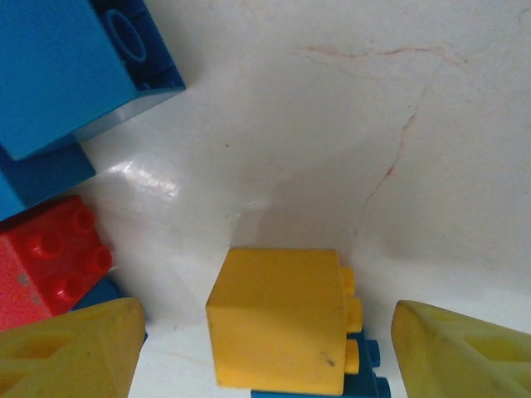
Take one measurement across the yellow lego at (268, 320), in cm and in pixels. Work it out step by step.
Real size: about 3.8 cm
Edges: (207, 319), (347, 323)
Apparent size = sqrt((347 - 207)^2 + (323 - 319)^2) = 140 px
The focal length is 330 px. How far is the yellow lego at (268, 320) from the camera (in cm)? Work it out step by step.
Distance from the camera = focal length * real size / apparent size = 330 * 3.8 / 140 = 9.0 cm
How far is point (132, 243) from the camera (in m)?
0.12
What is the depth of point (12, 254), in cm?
9.1
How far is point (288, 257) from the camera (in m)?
0.11
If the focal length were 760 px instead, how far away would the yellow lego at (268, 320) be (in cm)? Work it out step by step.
Distance from the camera = focal length * real size / apparent size = 760 * 3.8 / 140 = 20.6 cm
